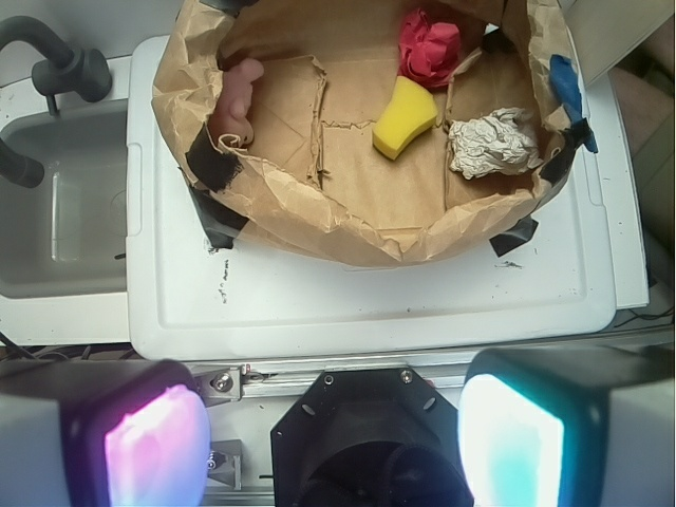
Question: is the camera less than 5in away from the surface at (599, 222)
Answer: No

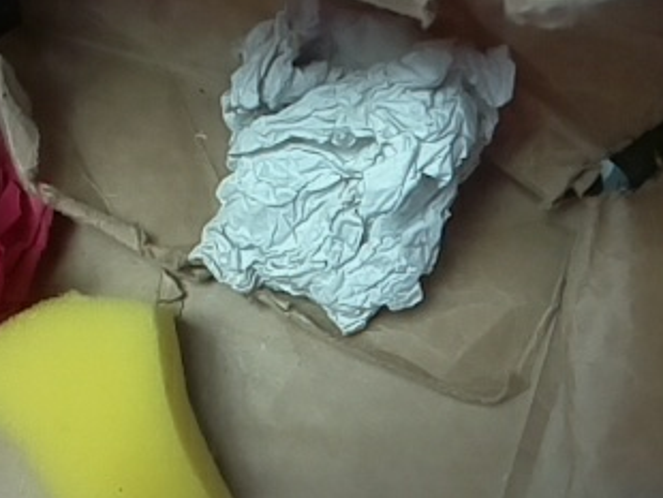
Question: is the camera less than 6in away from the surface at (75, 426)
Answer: Yes

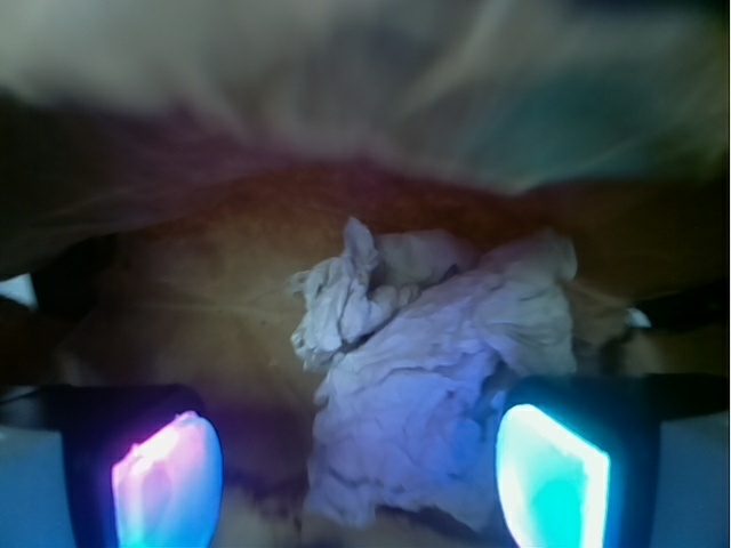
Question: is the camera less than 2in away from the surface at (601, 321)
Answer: No

